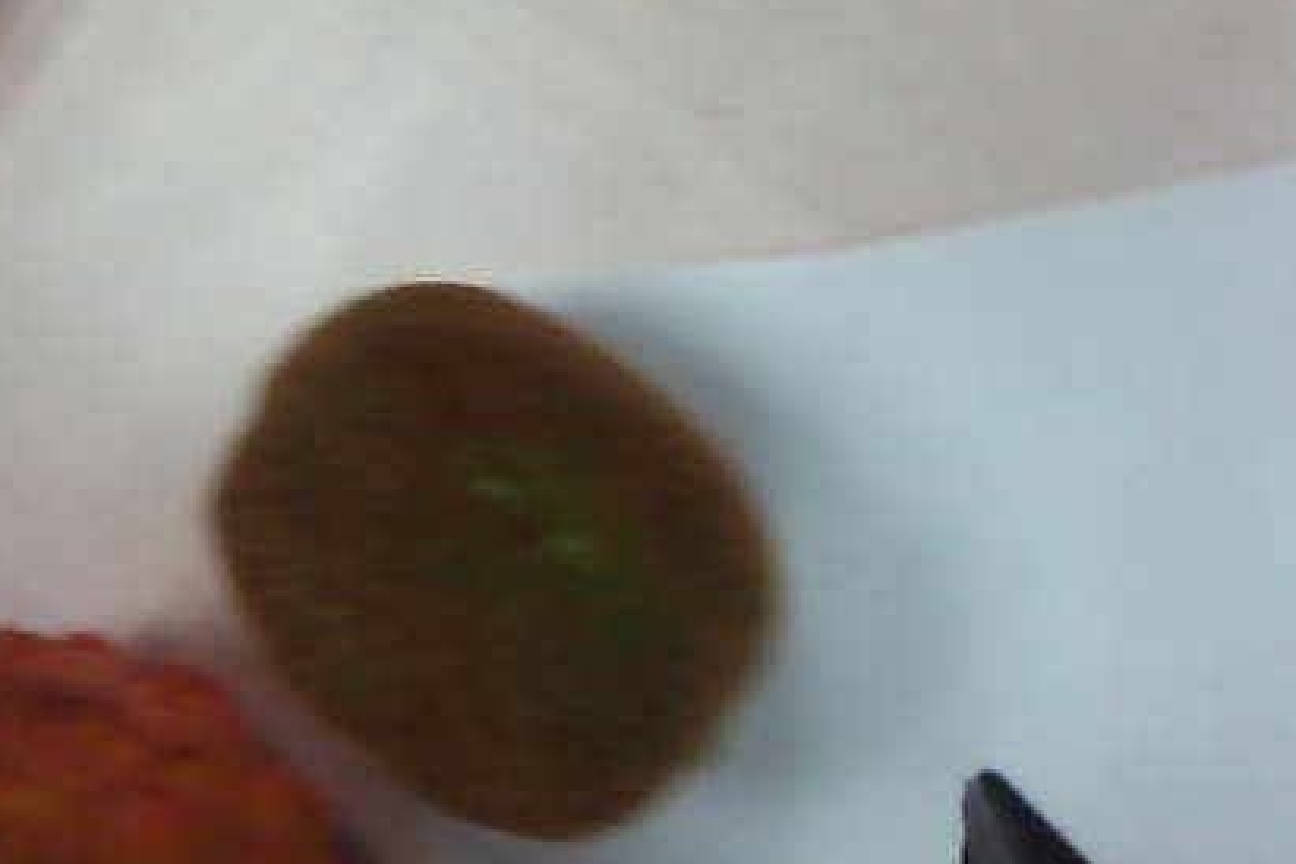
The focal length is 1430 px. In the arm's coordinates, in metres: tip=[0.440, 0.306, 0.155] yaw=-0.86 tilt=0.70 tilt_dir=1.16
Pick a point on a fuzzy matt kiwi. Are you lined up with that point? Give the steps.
Fuzzy matt kiwi: at (499, 553)
Going straight down, the gripper lands at: (670, 613)
Error right in the image ≈ -0.017 m
Error up in the image ≈ 0.006 m
Image right, in the arm's axes = (cos(yaw), sin(yaw)) = (cos(-0.86), sin(-0.86)) = (0.652, -0.758)
Image up, in the arm's axes = (-sin(yaw), cos(yaw)) = (0.758, 0.652)
Move = error right × image right + error up × image up = -0.017 × (0.652, -0.758) + 0.006 × (0.758, 0.652) = (-0.007, 0.017) m
Target = tip + move = (0.440, 0.306) + (-0.007, 0.017) = (0.433, 0.323) m
Length of the move = √((-0.007)² + 0.017²) = 0.018 m
Lined up (within 0.02 m)? 0.018 < 0.02, so yes
